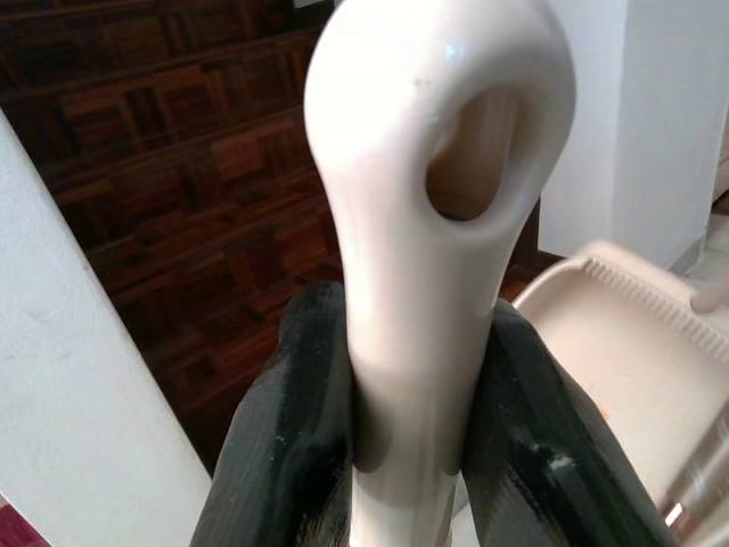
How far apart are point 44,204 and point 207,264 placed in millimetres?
590

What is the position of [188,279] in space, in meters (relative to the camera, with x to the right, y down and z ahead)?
(-0.355, 0.020, 0.925)

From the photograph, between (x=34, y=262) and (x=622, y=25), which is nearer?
(x=34, y=262)

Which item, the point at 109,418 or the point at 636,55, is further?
the point at 636,55

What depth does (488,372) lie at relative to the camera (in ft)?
0.225

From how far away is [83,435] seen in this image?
427 millimetres

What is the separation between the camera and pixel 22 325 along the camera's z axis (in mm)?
373

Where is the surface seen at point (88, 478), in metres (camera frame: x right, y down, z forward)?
(-0.265, 0.199, 0.442)

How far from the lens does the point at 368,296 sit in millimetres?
61

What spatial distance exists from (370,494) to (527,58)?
0.074 metres

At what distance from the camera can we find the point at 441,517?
89 millimetres

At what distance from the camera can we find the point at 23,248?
1.174ft

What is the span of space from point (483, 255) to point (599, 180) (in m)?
1.018

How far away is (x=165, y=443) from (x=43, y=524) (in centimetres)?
11.6

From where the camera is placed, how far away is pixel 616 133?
2.901ft

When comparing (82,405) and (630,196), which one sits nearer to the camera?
(82,405)

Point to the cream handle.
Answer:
(440, 171)

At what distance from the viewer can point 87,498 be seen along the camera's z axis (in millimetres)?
447
